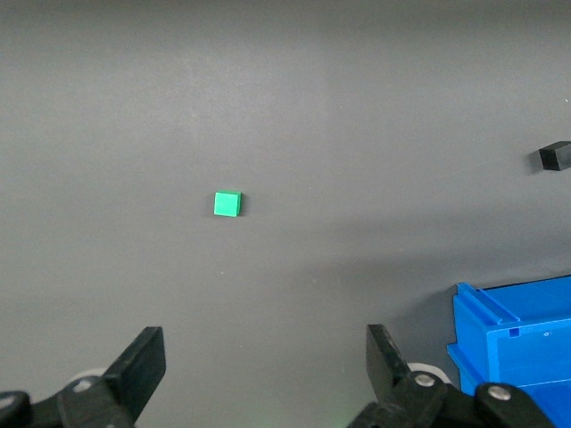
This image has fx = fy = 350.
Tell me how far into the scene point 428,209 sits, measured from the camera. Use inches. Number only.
22.6

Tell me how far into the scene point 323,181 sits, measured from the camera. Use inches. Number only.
22.4

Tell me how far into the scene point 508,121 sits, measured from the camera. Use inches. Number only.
21.5

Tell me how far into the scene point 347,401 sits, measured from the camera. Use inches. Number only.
25.6

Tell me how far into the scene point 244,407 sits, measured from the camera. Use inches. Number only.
25.8

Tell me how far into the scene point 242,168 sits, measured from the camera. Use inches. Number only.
22.3

